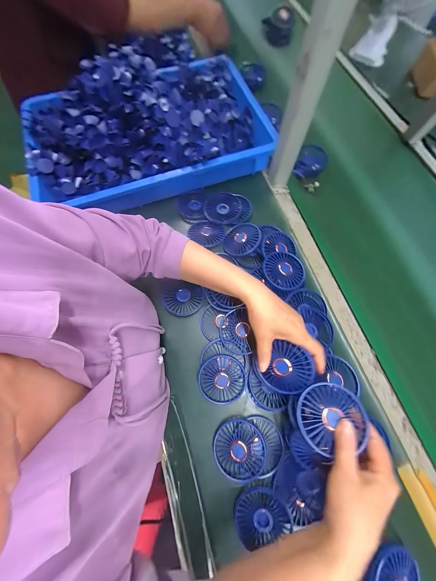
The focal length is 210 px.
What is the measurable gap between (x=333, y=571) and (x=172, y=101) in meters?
0.75

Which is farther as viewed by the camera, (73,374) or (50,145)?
(50,145)

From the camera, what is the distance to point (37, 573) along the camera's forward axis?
0.453ft

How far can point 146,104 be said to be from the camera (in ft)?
1.42

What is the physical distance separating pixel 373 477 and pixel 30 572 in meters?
0.31

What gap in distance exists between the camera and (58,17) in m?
0.54

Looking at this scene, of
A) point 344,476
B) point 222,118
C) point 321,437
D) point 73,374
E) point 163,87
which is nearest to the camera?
point 73,374

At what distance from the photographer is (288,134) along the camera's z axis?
41.7cm

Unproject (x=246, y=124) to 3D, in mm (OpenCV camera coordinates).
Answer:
(75, -430, 521)

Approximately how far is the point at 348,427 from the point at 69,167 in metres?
0.71

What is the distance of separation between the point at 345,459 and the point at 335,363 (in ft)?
0.52

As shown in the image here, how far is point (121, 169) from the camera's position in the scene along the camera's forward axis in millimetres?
457

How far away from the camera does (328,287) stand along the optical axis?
17.45 inches

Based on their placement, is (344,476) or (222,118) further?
(222,118)

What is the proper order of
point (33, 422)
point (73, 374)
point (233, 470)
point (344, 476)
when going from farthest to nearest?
point (233, 470) > point (344, 476) > point (73, 374) > point (33, 422)

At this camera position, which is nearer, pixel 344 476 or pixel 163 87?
pixel 344 476

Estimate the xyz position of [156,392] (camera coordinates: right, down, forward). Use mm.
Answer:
(-88, 146, 302)

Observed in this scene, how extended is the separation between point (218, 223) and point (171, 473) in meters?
0.49

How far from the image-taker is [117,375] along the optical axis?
23.8 centimetres

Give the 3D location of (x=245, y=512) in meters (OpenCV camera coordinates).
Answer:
(0.044, 0.349, 0.334)

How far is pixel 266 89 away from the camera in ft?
3.02

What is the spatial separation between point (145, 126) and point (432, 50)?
0.95 meters

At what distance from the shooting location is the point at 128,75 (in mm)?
452
